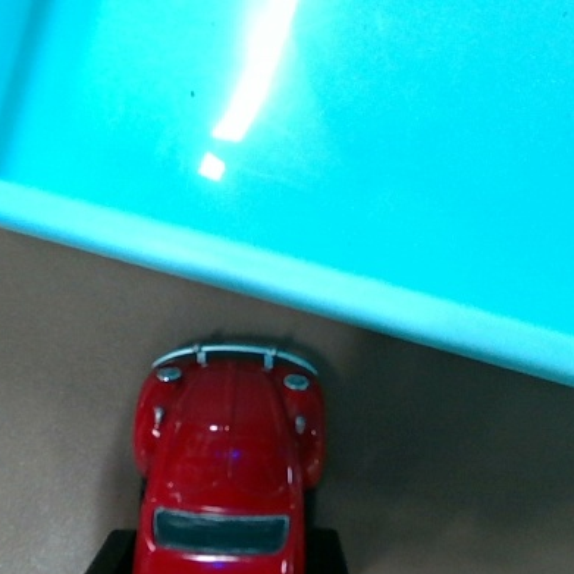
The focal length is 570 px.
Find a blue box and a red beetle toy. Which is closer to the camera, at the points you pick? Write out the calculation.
Blue box: at (408, 163), depth: about 15.6 cm
Red beetle toy: at (225, 507), depth: about 11.6 cm
Depths: 11.6 < 15.6
Closer to the camera: red beetle toy
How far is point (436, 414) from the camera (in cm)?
15.6
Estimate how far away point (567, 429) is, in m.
0.156
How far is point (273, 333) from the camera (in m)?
0.156
